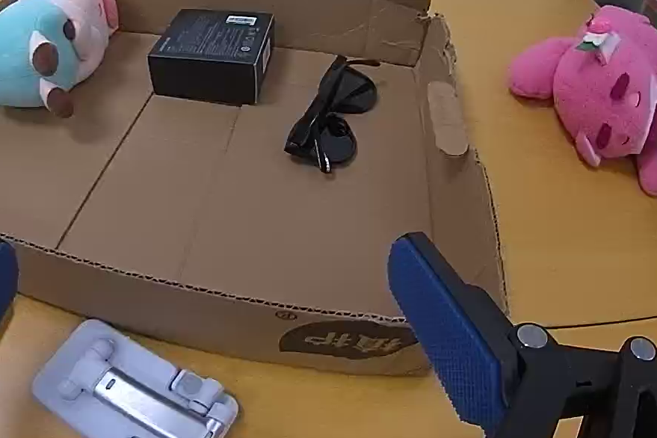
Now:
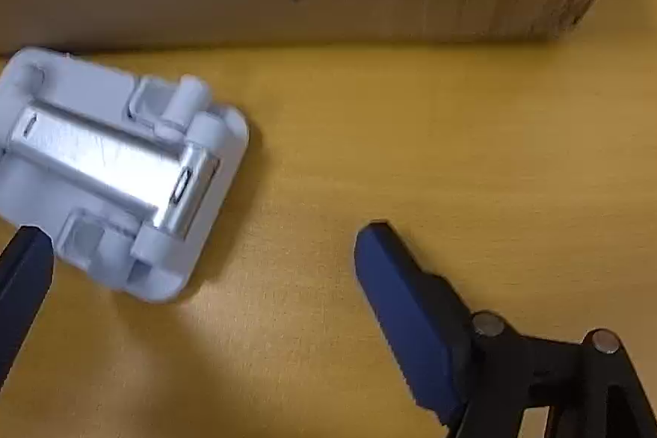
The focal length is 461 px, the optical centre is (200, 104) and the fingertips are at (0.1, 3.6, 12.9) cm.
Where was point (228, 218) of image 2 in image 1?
out of view
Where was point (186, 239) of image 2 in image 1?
out of view
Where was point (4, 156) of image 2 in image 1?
[83, 394]
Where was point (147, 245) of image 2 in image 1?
out of view
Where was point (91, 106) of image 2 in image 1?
[148, 380]
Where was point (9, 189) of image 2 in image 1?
[84, 414]
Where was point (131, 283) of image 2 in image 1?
out of view
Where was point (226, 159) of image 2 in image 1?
[227, 425]
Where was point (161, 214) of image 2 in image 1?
out of view
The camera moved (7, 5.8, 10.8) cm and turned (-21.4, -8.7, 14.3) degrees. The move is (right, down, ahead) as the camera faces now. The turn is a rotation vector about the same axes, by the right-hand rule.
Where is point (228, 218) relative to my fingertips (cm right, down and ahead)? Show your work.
Same point in image 1: out of view, so can't triangulate
Depth ≈ 13.3 cm
Right of the camera = (x - centre x) · depth / focal length = (228 - 200) · 13.3 / 461 = 0.8 cm
Down from the camera = (y - centre y) · depth / focal length = (218 - 104) · 13.3 / 461 = 3.3 cm
Offset = (right, down, depth) - fingertips = (0.8, 3.3, 13.3) - (0.1, 3.6, 12.9) = (0.7, -0.3, 0.4) cm
Between the fingers? yes
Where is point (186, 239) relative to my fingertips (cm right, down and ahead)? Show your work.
Same point in image 1: out of view, so can't triangulate
Depth ≈ 11.7 cm
Right of the camera ≈ -0.4 cm
Down from the camera ≈ 3.6 cm
Offset = (right, down, depth) - fingertips = (-0.4, 3.6, 11.7) - (0.1, 3.6, 12.9) = (-0.5, 0.0, -1.2) cm
Between the fingers? yes
